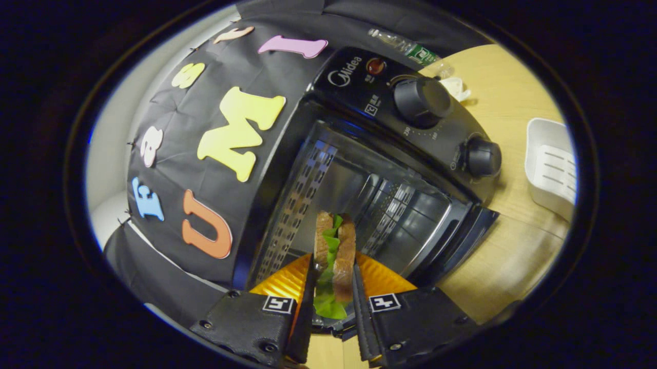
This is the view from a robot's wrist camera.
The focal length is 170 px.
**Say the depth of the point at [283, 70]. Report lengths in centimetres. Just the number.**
48

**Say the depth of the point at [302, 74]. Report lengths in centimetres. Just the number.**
49

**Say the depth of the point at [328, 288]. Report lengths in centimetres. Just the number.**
11

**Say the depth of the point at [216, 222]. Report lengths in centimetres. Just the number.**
56

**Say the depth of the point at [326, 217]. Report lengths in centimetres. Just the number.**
14

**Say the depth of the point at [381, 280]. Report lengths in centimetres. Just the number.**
9

